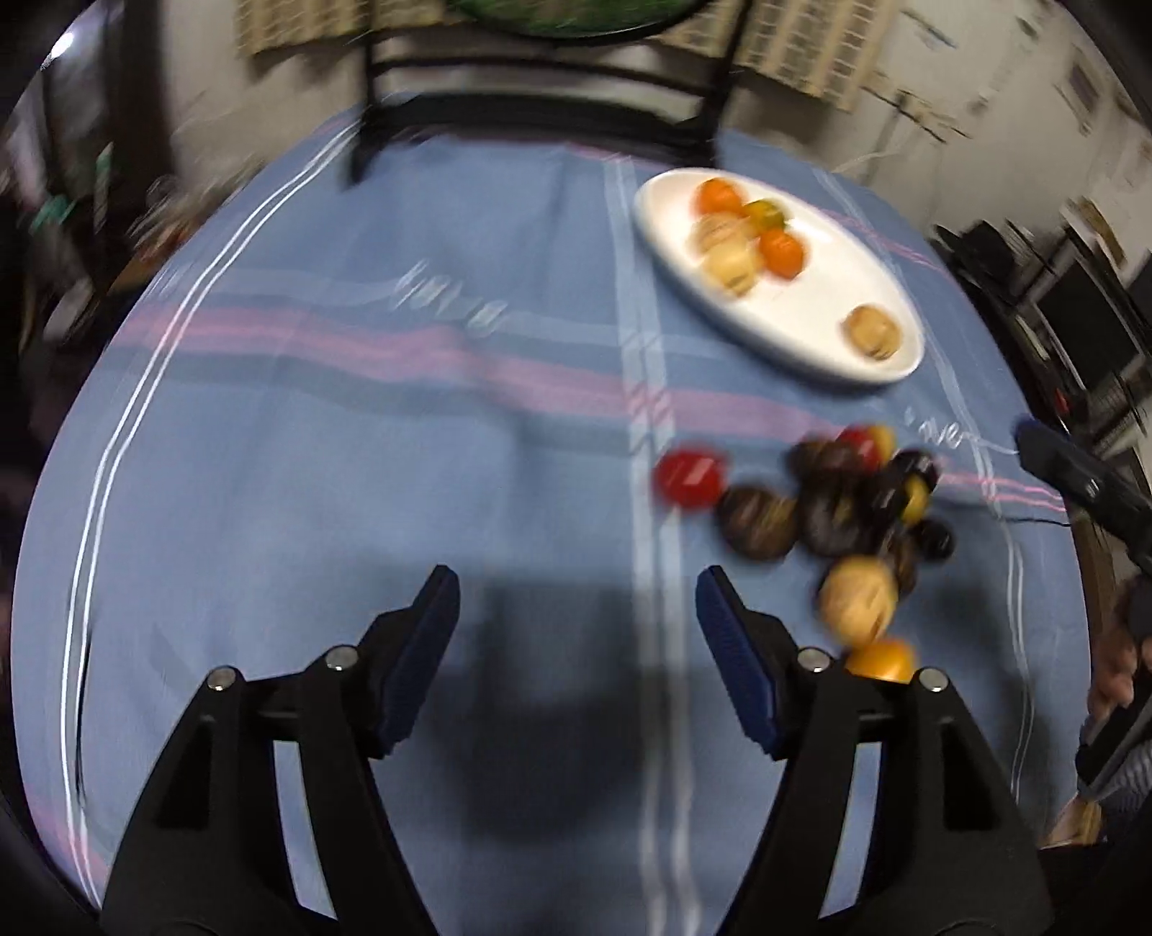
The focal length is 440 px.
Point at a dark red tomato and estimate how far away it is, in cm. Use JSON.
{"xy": [690, 479], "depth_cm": 18.6}
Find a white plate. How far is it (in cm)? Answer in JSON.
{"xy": [793, 320], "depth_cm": 28.4}
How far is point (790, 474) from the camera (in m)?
0.218
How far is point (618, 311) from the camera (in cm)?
25.7
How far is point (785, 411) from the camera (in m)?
0.243
